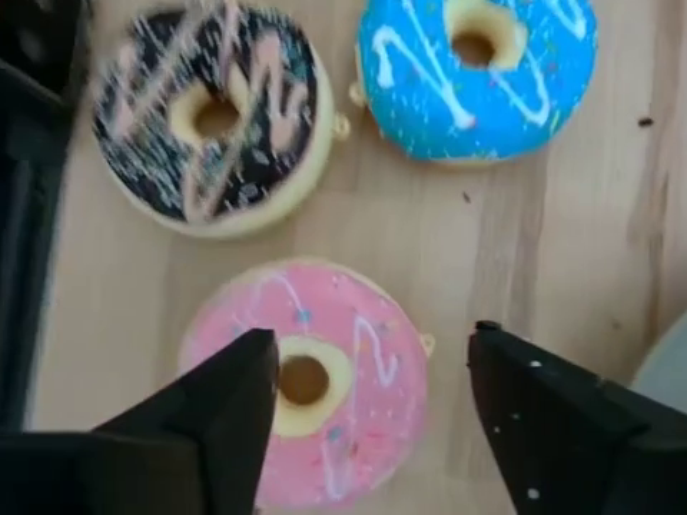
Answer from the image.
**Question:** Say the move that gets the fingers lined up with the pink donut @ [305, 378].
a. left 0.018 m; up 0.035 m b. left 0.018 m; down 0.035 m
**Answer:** b

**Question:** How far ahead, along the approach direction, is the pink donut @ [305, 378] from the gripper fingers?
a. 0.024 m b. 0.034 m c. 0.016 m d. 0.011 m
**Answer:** b

